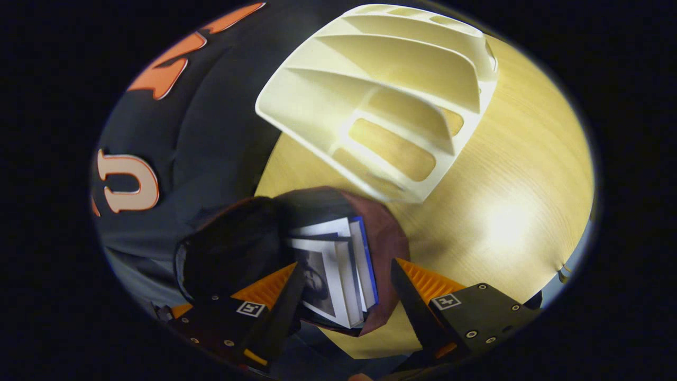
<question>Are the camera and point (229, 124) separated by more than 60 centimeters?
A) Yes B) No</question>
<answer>B) No</answer>
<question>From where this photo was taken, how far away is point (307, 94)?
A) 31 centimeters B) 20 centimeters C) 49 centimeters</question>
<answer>B) 20 centimeters</answer>
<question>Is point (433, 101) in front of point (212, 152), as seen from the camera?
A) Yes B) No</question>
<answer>A) Yes</answer>
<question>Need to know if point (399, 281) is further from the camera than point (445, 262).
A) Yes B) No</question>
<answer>B) No</answer>
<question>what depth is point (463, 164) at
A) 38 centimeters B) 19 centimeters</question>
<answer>B) 19 centimeters</answer>
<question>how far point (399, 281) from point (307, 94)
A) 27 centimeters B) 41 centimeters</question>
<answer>A) 27 centimeters</answer>
